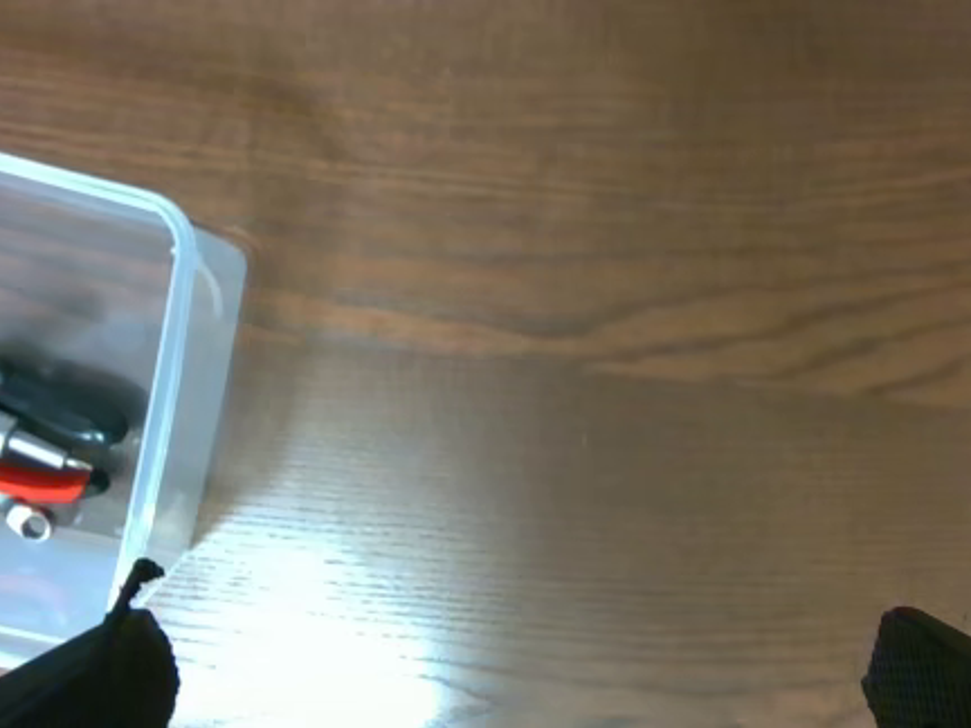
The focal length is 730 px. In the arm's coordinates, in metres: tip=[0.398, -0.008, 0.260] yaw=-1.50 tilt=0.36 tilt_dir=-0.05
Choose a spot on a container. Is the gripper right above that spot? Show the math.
Container: at (34, 261)
Spot straight below the gripper: (494, 430)
Offset right in the picture ≈ -0.223 m
Offset up in the picture ≈ 0.082 m
Picture right, in the arm's axes = (cos(yaw), sin(yaw)) = (cos(-1.50), sin(-1.50)) = (0.071, -0.997)
Picture up, in the arm's axes = (-sin(yaw), cos(yaw)) = (0.997, 0.071)
Move = offset right × picture right + offset up × picture up = -0.223 × (0.071, -0.997) + 0.082 × (0.997, 0.071) = (0.066, 0.228) m
Goal = tip + move = (0.398, -0.008) + (0.066, 0.228) = (0.464, 0.220) m
Distance to move = √(0.066² + 0.228²) = 0.237 m
Lined up (within 0.02 m)? 0.237 ≥ 0.02, so no
